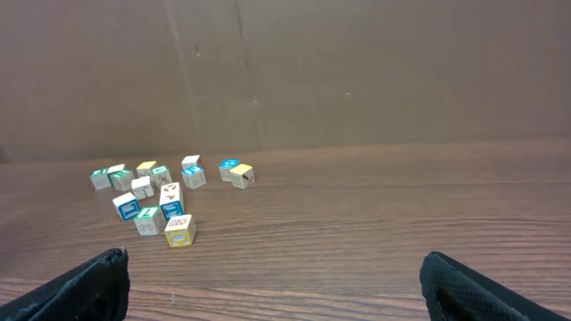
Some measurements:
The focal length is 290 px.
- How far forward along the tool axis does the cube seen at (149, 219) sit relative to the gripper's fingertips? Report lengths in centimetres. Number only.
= 26.4
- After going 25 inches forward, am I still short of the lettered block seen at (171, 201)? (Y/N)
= N
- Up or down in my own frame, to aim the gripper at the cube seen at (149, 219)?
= down
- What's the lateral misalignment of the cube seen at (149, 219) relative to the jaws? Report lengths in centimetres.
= 19.1 left
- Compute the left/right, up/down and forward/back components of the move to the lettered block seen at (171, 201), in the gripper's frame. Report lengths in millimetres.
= 171 left, 171 down, 301 forward
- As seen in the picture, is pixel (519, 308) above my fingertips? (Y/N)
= N
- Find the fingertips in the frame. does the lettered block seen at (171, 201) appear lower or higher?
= higher
